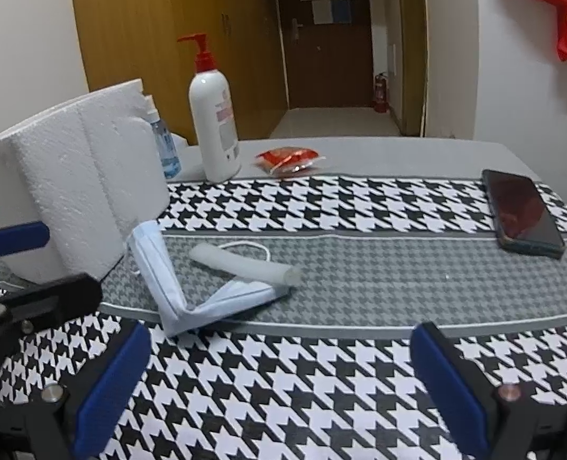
Point to the tabletop, then give the depth in cm. (385, 150), 46.4 cm
Find a dark phone. Give the pixel, then the depth in cm. (522, 210), 27.9 cm
camera to point (330, 76) distance pls 351.7 cm.
What is the depth value of point (271, 46)? 295.8 cm.
Need the farther of the pale foam tube and point (483, 50) from the camera. Point (483, 50).
